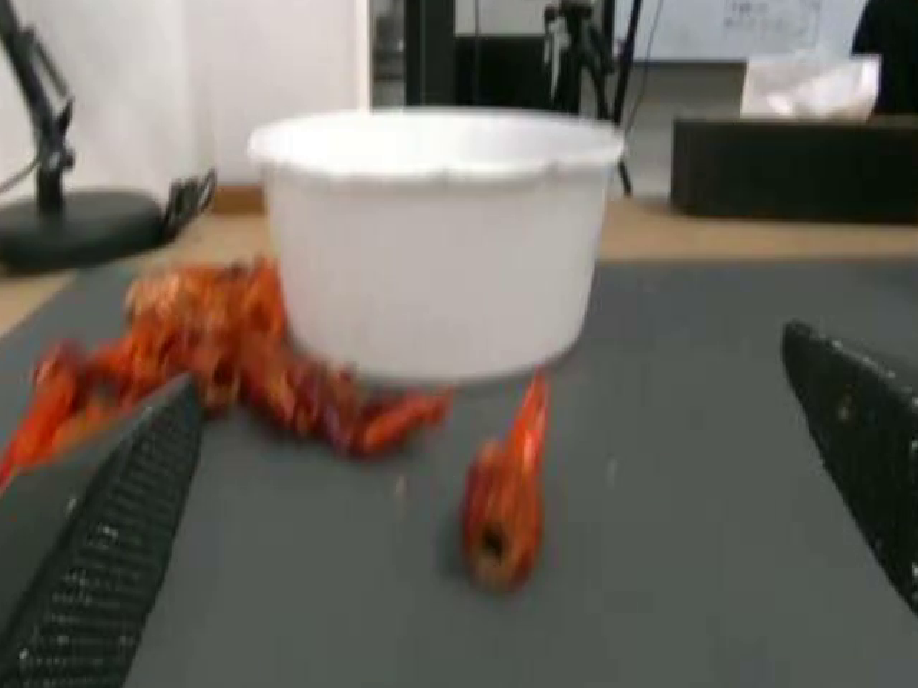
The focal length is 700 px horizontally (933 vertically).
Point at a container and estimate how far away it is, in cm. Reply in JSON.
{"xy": [432, 230], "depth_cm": 33.5}
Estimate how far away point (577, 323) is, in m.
0.408
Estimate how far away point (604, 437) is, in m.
0.327
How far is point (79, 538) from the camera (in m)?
0.080
